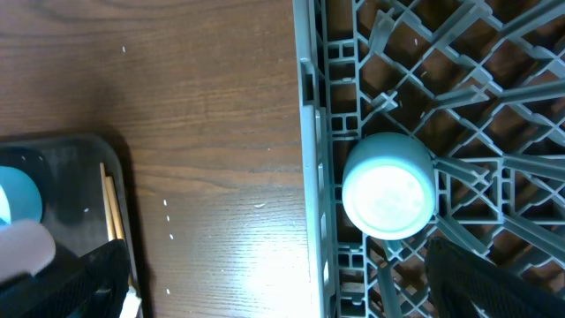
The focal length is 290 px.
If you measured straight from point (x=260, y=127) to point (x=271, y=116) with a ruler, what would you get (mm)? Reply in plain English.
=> Best guess: 17 millimetres.
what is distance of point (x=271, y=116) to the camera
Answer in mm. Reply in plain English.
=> I'd estimate 301 millimetres.
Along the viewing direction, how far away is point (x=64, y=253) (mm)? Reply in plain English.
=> Estimated at 380 millimetres.
